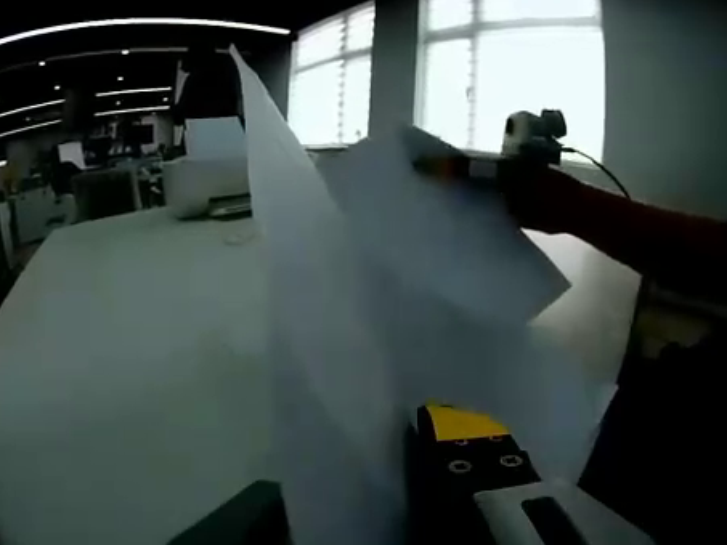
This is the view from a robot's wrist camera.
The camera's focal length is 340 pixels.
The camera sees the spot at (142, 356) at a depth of 24.8 centimeters.
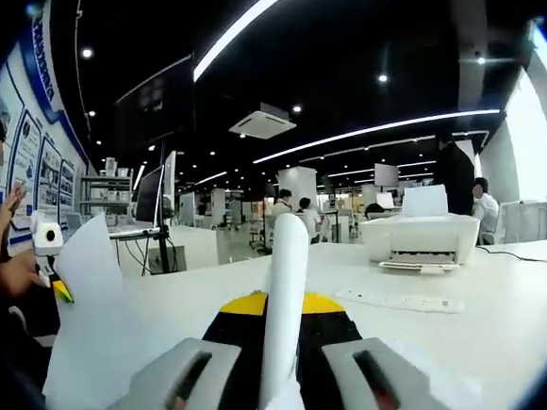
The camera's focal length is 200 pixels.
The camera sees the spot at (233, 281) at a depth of 54.6 centimeters.
